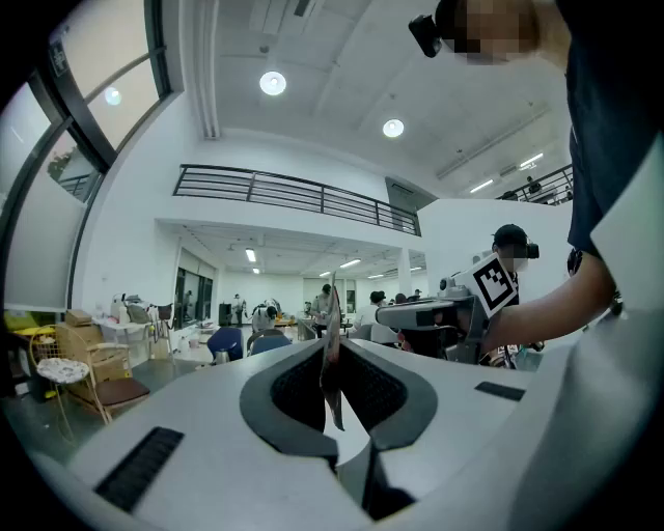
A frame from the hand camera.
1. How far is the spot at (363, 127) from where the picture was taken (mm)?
4032 mm.
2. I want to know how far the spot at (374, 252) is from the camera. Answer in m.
5.359 m.
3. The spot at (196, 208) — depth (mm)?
2423 mm.
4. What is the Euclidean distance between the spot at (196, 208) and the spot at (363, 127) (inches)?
203.6 in.
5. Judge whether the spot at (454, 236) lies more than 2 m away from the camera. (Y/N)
Y.
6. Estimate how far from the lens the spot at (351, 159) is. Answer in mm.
4619 mm.
